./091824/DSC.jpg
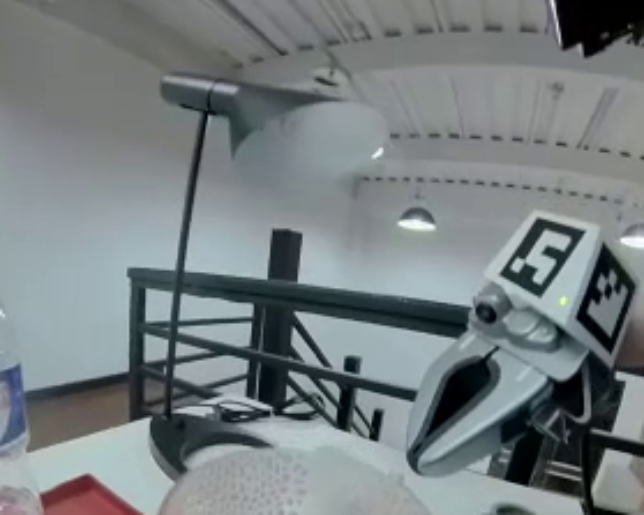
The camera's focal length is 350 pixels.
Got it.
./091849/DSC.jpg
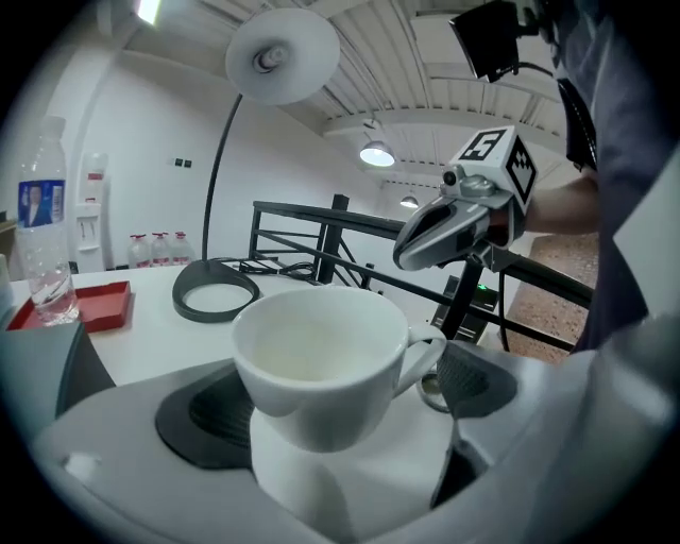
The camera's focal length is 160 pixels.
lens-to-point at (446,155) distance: 101.3 in
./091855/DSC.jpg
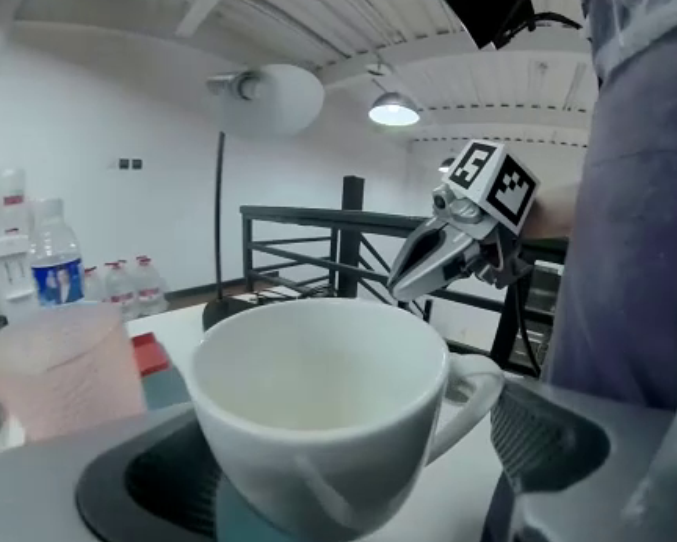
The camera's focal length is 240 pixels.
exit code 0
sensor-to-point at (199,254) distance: 93.5 in
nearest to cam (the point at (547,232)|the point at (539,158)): the point at (547,232)
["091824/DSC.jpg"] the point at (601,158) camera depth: 135.4 in
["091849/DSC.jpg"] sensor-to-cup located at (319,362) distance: 4.5 in
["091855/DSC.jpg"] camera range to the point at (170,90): 66.6 in
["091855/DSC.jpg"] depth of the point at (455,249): 8.8 in
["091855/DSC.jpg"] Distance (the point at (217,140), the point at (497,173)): 110.1 in
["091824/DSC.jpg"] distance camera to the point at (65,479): 10.3 in
